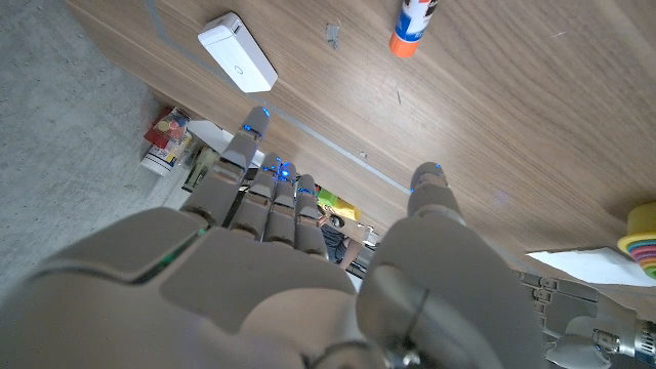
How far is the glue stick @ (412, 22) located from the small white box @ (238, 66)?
Estimated: 24.9 cm.
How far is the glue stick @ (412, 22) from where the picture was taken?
That's 19.2 cm.
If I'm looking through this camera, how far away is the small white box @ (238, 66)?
The camera is 33.4 cm from the small white box @ (238, 66).
